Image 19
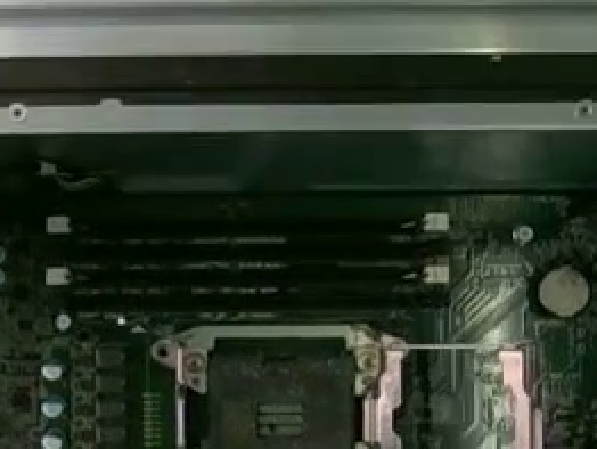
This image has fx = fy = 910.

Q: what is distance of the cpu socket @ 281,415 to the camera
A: ~36.1 cm
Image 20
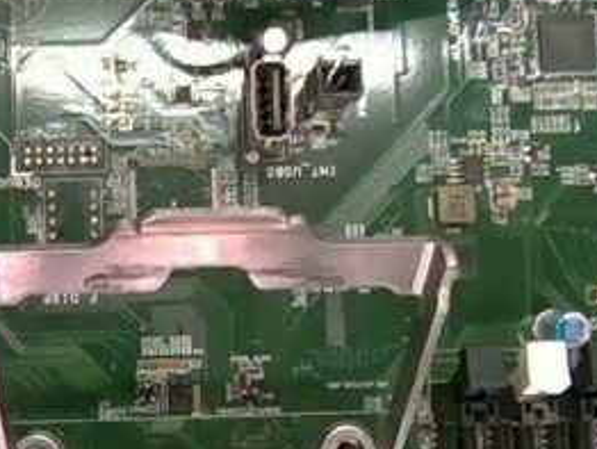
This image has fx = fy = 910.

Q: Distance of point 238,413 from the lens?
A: ~16.1 cm
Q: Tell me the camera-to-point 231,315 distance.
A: ~16.3 cm
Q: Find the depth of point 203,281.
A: ~16.3 cm
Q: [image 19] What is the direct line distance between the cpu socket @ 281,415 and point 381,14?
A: ~17.9 cm
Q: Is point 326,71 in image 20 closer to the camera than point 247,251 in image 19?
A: Yes
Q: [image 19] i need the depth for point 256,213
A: ~37.1 cm
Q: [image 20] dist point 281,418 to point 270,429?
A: ~0.3 cm
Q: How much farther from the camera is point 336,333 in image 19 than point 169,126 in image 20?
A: 20.3 cm
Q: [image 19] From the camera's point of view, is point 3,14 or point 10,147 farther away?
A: Point 3,14
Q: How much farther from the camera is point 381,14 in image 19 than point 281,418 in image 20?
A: 25.1 cm
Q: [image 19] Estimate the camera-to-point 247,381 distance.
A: ~36.0 cm
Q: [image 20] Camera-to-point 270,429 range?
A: ~16.1 cm
